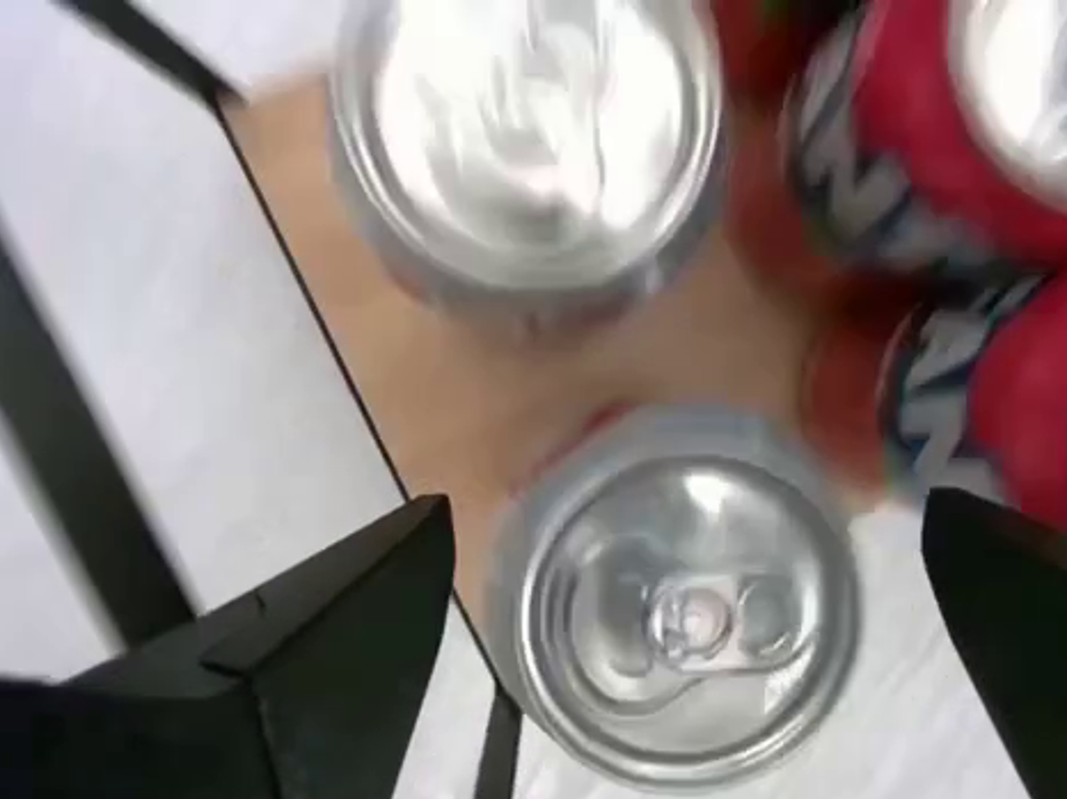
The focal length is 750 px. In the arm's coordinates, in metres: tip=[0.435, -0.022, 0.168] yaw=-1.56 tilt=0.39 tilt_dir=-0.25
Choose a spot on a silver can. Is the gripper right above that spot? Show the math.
Silver can: pixel (685, 600)
Going straight down, the gripper lands at: (683, 540)
Error right in the picture ≈ -0.003 m
Error up in the picture ≈ -0.006 m
Picture right, in the arm's axes = (cos(yaw), sin(yaw)) = (cos(-1.56), sin(-1.56)) = (0.011, -1.000)
Picture up, in the arm's axes = (-sin(yaw), cos(yaw)) = (1.000, 0.011)
Move = error right * picture right + error up * picture up = -0.003 * (0.011, -1.000) + (-0.006) * (1.000, 0.011) = (-0.006, 0.003) m
New position = tip + move = (0.435, -0.022) + (-0.006, 0.003) = (0.429, -0.019) m
Distance to move = sqrt((-0.006)^2 + 0.003^2) = 0.007 m
Lined up (within 0.02 m)? 0.007 < 0.02, so yes
